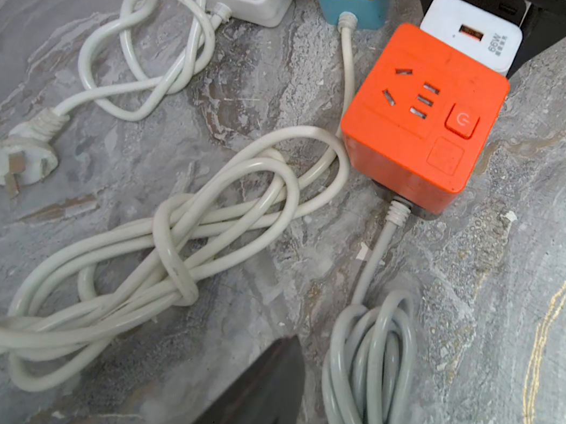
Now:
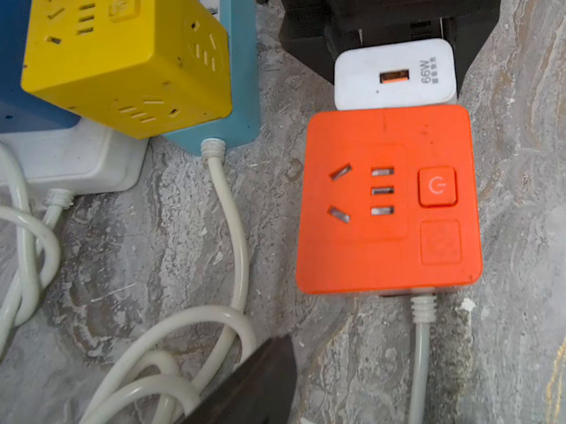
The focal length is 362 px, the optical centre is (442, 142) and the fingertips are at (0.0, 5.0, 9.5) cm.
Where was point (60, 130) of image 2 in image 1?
out of view
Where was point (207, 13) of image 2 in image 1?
out of view
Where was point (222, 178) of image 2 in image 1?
[350, 48]
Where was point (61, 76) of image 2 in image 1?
out of view
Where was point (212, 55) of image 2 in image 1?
out of view
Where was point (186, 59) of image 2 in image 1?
out of view
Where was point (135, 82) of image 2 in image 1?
out of view
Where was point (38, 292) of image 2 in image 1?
[190, 75]
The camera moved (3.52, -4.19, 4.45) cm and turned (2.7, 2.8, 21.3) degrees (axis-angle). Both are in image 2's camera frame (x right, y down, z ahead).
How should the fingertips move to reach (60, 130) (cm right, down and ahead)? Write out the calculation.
In image 1: out of view, so can't triangulate
Estimated depth ≈ 21.7 cm
Right of the camera = (x - centre x) × depth / focal length = (60 - 442) × 21.7 / 362 = -22.9 cm
Down from the camera = (y - centre y) × depth / focal length = (130 - 142) × 21.7 / 362 = -0.7 cm
Offset = (right, down, depth) - fingertips = (-22.9, -0.7, 21.7) - (0.0, 5.0, 9.5) = (-22.9, -5.7, 12.2) cm
Between the fingers? no
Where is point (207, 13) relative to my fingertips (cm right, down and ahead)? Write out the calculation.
In image 1: out of view, so can't triangulate
Estimated depth ≈ 20.6 cm
Right of the camera ≈ -13.4 cm
Down from the camera ≈ -6.9 cm
Offset = (right, down, depth) - fingertips = (-13.4, -6.9, 20.6) - (0.0, 5.0, 9.5) = (-13.4, -11.9, 11.1) cm
Between the fingers? no
